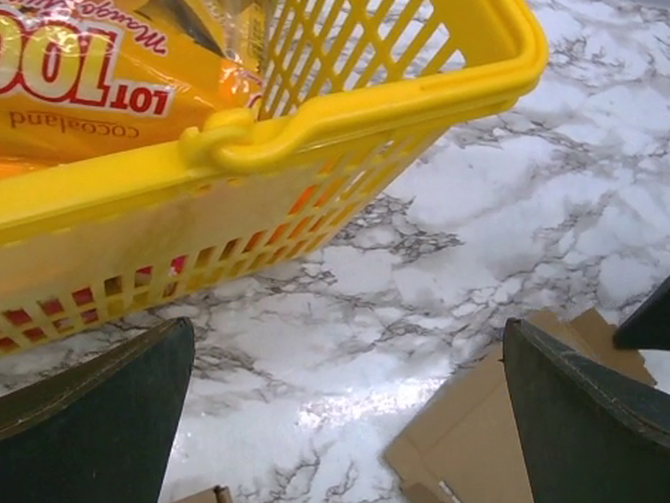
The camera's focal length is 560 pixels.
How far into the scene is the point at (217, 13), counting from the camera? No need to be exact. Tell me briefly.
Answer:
Roughly 0.24 meters.
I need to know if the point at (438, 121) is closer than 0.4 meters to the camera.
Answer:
Yes.
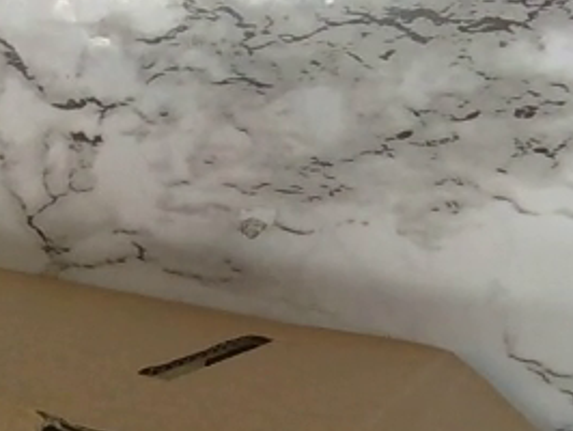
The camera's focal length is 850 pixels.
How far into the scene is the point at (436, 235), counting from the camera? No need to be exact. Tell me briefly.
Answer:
Roughly 0.14 meters.
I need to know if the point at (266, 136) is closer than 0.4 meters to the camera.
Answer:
Yes.
